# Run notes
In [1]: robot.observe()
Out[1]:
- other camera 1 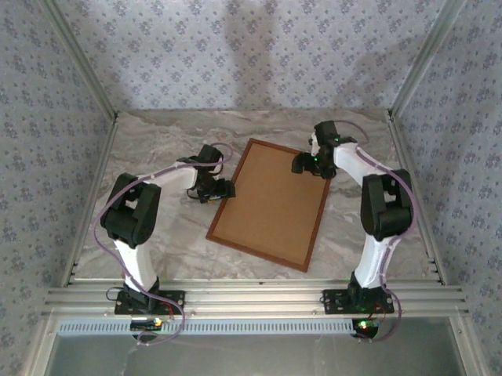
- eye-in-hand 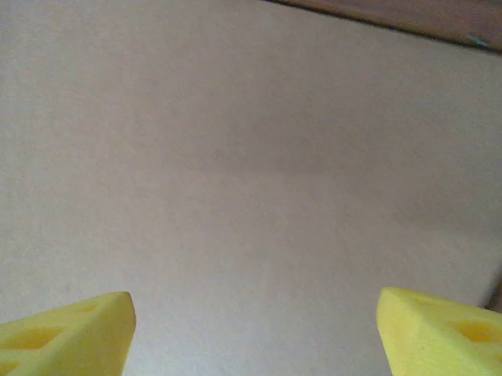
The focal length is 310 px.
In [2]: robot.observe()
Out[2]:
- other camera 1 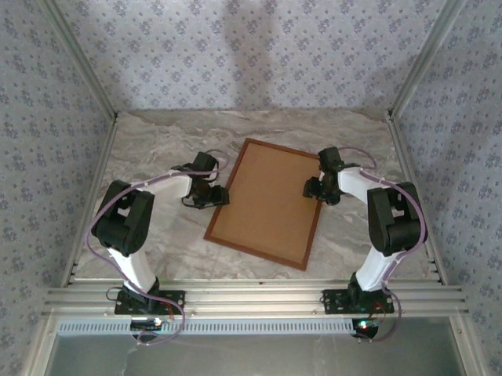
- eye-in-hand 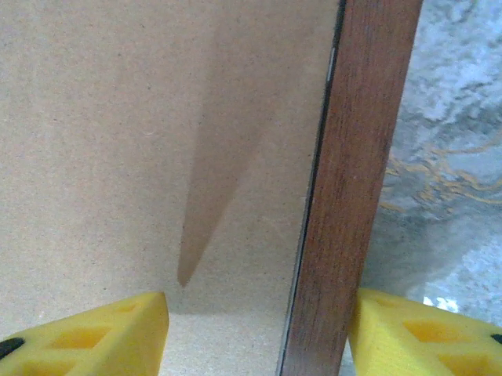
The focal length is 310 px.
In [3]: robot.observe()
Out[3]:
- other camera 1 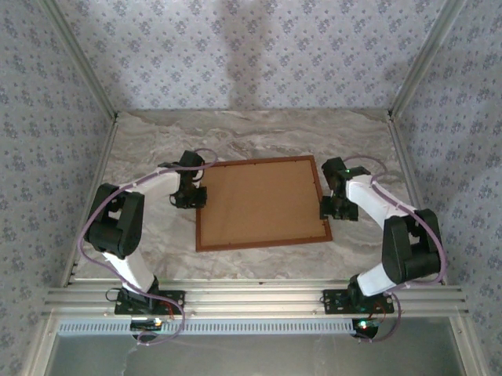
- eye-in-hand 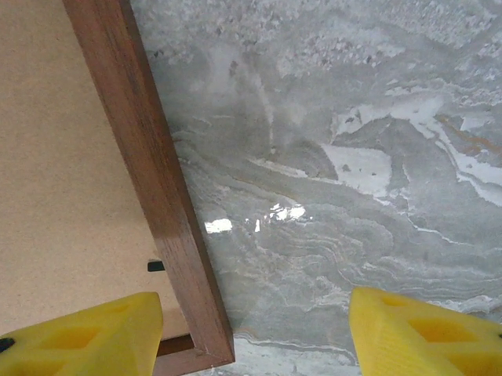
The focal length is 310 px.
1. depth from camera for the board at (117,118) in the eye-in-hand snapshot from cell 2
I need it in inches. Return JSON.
{"result_in": 3.7}
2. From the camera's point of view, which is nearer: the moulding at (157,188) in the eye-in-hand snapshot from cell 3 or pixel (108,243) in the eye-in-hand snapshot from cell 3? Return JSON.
{"result": "moulding at (157,188) in the eye-in-hand snapshot from cell 3"}
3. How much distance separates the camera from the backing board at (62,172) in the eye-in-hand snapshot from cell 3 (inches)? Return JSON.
{"result_in": 4.6}
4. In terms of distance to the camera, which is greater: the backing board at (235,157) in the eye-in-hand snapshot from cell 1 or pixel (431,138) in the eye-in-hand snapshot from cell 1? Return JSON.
{"result": "backing board at (235,157) in the eye-in-hand snapshot from cell 1"}
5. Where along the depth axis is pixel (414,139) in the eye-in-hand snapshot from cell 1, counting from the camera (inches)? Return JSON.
{"result_in": 4.8}
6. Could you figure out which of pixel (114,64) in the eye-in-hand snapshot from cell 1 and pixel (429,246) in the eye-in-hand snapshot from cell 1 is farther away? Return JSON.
{"result": "pixel (114,64) in the eye-in-hand snapshot from cell 1"}
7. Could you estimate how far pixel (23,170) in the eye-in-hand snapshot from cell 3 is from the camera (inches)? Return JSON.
{"result_in": 4.5}
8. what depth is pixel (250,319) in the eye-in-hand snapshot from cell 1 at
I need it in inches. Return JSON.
{"result_in": 6.1}
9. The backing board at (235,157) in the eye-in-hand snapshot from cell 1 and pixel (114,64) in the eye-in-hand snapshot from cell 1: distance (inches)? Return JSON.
{"result_in": 3.1}
